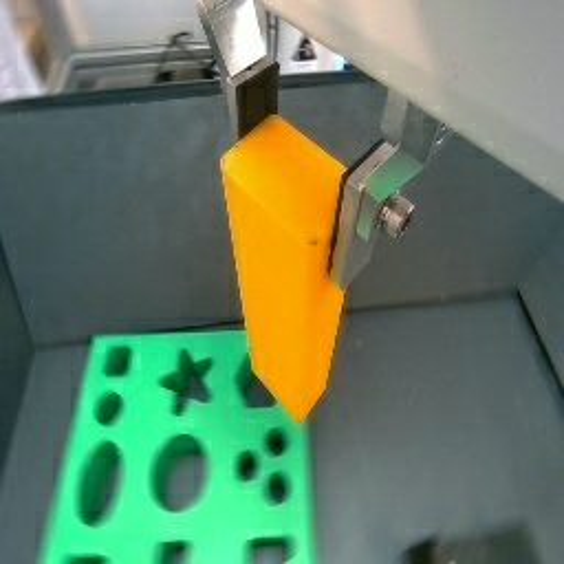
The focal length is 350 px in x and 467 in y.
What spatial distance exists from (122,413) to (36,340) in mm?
172

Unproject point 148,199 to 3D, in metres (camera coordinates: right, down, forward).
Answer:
(-0.150, -0.076, 0.407)

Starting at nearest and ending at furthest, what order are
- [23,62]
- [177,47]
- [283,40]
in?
[283,40] < [23,62] < [177,47]

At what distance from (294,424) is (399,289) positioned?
206 mm

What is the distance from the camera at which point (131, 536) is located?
29.6 cm

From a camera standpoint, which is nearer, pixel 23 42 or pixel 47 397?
pixel 47 397

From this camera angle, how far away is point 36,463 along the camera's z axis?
1.213ft

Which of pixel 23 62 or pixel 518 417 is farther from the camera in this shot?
pixel 23 62

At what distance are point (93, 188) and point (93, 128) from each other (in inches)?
1.98

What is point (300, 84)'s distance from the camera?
0.406m

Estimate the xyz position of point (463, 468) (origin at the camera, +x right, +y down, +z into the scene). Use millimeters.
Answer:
(203, 148, 368)

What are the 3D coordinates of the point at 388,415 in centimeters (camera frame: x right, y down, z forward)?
(13.0, 11.2, 39.4)

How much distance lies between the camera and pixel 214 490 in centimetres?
31.3

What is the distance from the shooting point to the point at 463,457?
373 mm

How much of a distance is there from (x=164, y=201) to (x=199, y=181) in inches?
1.79

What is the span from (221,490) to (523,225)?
436mm

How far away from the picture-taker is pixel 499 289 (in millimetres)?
458

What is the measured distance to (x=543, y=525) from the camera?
34.4 cm

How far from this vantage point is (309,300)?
0.476 feet

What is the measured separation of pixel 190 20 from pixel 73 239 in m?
0.577

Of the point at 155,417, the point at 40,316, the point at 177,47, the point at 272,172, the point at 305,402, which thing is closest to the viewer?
the point at 272,172

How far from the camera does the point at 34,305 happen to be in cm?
41.8

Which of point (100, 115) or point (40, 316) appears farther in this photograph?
point (40, 316)
